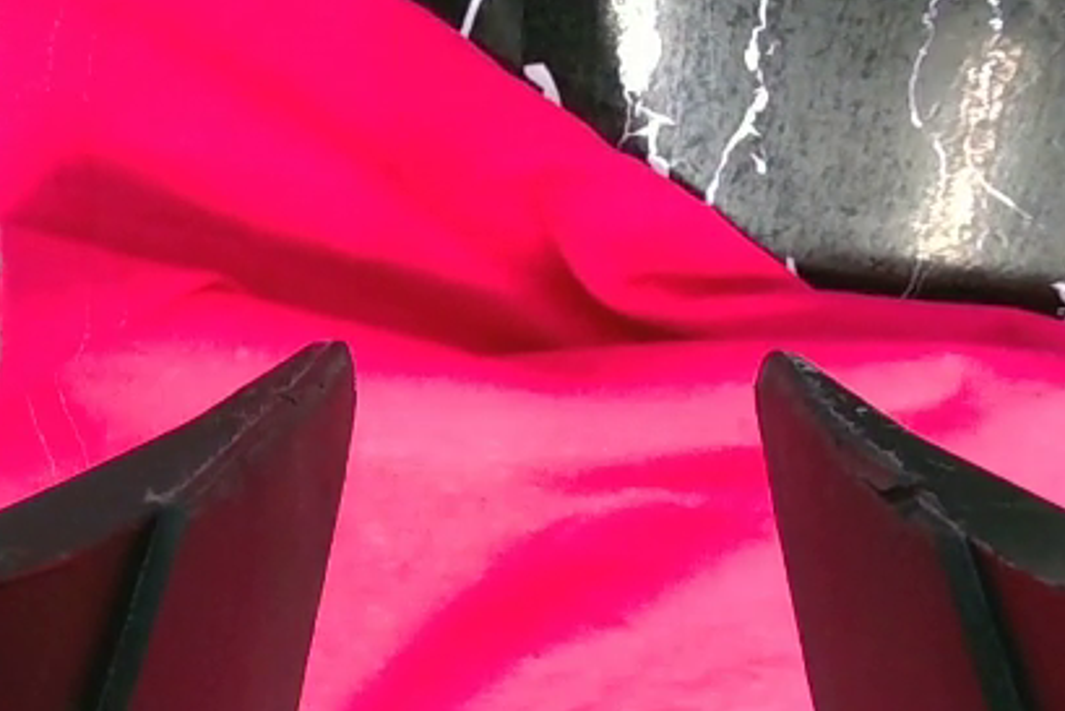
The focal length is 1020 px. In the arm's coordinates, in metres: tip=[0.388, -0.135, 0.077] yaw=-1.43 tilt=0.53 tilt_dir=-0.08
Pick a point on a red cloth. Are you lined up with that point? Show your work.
Red cloth: pixel (248, 160)
Going straight down, the gripper lands at: (521, 240)
Error right in the image: about -0.051 m
Error up in the image: about 0.018 m
Image right, in the arm's axes = (cos(yaw), sin(yaw)) = (cos(-1.43), sin(-1.43)) = (0.140, -0.990)
Image up, in the arm's axes = (-sin(yaw), cos(yaw)) = (0.990, 0.140)
Move = error right * image right + error up * image up = -0.051 * (0.140, -0.990) + 0.018 * (0.990, 0.140) = (0.011, 0.053) m
Goal = tip + move = (0.388, -0.135) + (0.011, 0.053) = (0.399, -0.082) m
Distance to move = sqrt(0.011^2 + 0.053^2) = 0.054 m
Lined up (within 0.02 m)? 0.054 >= 0.02, so no
